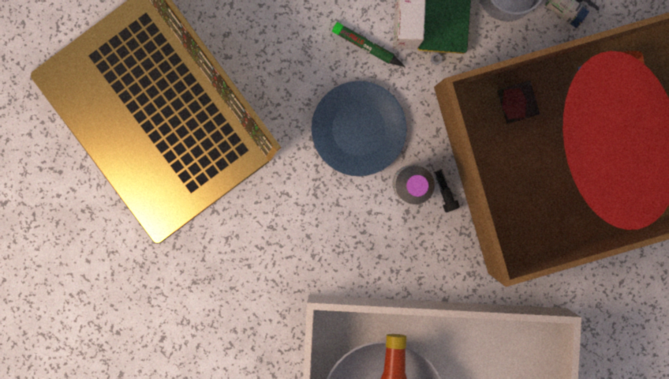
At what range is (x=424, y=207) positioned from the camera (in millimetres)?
2071

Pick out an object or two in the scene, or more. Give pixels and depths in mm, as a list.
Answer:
- battery (568, 11): 2032 mm
- bottle (413, 184): 1890 mm

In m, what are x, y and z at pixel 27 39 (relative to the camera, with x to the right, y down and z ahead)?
(-0.473, -0.231, 2.067)

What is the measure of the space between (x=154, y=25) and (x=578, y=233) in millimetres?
725

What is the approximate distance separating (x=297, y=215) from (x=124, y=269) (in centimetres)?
28.0

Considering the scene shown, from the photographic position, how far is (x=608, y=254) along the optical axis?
185.2cm

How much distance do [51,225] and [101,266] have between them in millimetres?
99

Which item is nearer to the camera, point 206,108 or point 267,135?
point 267,135

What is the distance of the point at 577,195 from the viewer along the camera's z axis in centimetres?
206.7

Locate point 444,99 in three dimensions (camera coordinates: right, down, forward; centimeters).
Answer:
(15.9, -13.1, 194.5)

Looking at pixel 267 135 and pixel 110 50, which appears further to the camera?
pixel 110 50

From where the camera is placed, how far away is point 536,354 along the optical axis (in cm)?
207.3

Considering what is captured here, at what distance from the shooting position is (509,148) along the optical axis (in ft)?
6.78

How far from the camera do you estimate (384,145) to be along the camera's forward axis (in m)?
2.06

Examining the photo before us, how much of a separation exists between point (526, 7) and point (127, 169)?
660 mm

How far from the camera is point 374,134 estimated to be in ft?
6.78

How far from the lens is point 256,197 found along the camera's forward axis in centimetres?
207.2
